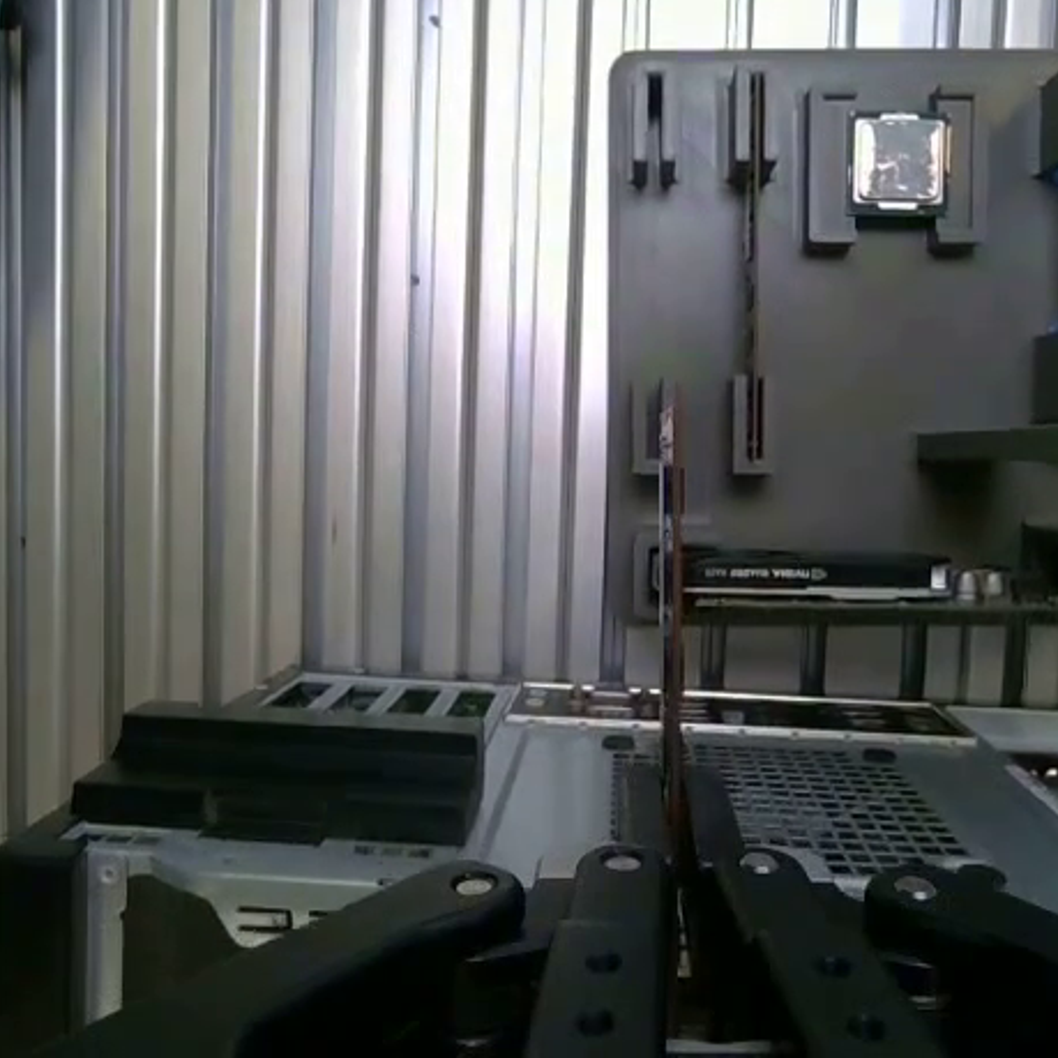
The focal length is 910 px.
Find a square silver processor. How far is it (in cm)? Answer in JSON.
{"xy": [897, 169], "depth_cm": 32.4}
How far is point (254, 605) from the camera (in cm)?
35.3
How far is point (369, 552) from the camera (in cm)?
35.2
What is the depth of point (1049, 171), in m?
0.329
